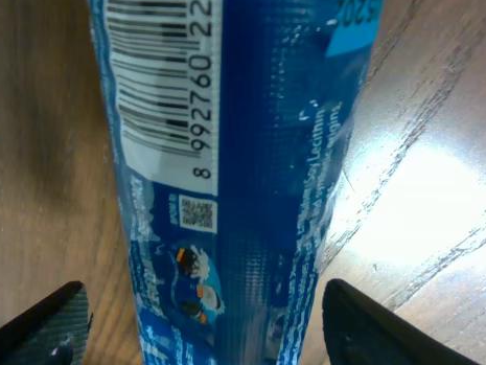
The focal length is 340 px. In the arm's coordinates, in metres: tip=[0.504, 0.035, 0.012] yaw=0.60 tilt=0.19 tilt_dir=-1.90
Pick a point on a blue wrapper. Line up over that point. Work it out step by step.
Blue wrapper: at (232, 71)
Spot straight below the gripper: (200, 308)
Offset right in the image ≈ 0.007 m
Offset up in the image ≈ 0.070 m
Image right, in the arm's axes = (cos(yaw), sin(yaw)) = (cos(0.60), sin(0.60)) = (0.825, 0.565)
Image up, in the arm's axes = (-sin(yaw), cos(yaw)) = (-0.565, 0.825)
Move = offset right × image right + offset up × image up = 0.007 × (0.825, 0.565) + 0.070 × (-0.565, 0.825) = (-0.034, 0.062) m
Goal = tip + move = (0.504, 0.035) + (-0.034, 0.062) = (0.470, 0.097) m
Length of the move = √((-0.034)² + 0.062²) = 0.071 m
Lined up before the move (within 0.02 m)? 0.071 ≥ 0.02, so no
